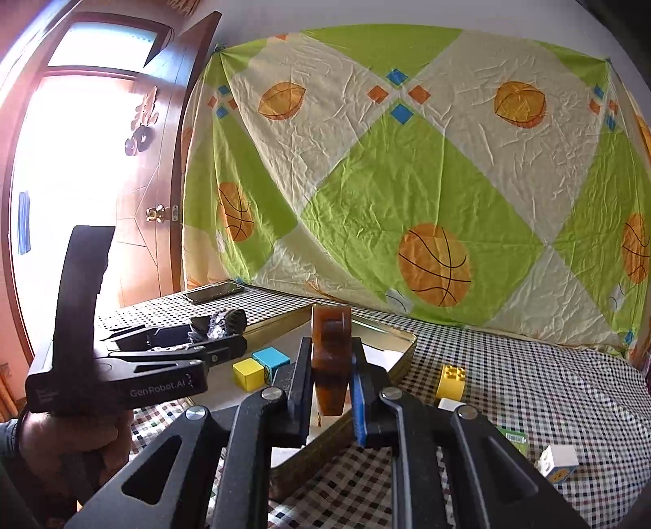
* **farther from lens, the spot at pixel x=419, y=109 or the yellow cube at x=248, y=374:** The spot at pixel x=419, y=109
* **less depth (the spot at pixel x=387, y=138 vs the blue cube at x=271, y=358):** The blue cube at x=271, y=358
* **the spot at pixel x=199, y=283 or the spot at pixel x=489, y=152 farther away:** The spot at pixel x=199, y=283
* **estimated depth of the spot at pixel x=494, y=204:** 0.381 m
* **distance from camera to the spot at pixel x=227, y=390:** 0.257 m
